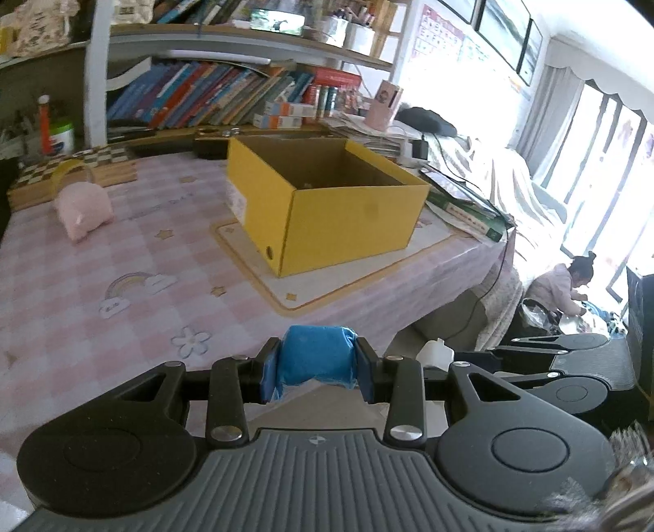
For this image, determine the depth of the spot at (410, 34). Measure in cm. Estimated at 80.7cm.
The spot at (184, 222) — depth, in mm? Its depth is about 427mm.
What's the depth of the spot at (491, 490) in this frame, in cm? It's about 3.8cm away.
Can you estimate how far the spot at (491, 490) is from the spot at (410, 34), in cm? About 121.2cm, straight-line.
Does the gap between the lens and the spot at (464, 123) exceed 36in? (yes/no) Yes
